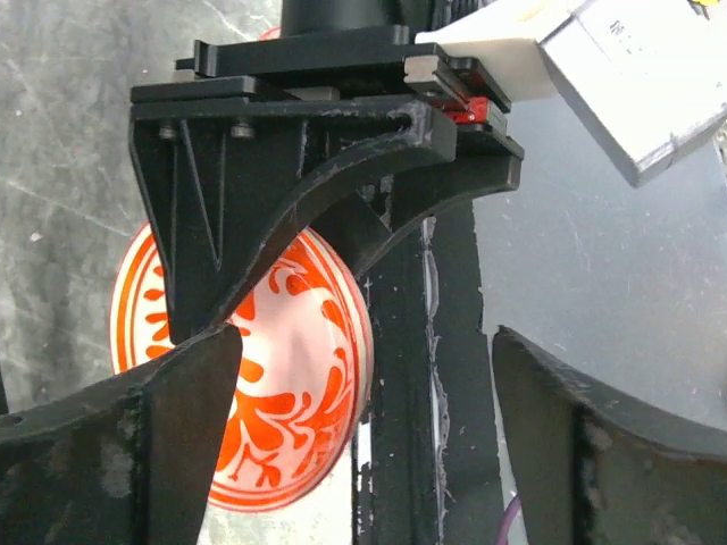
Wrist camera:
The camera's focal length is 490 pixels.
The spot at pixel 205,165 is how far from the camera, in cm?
Approximately 15.0 cm.
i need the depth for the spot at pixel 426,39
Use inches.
5.2 in.
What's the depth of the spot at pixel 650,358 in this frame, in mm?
The spot at pixel 650,358 sits about 471 mm away.
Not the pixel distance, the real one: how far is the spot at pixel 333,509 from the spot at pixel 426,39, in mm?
Approximately 312 mm.
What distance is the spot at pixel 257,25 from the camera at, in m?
I'd estimate 0.457 m.
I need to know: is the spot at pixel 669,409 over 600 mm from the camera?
no
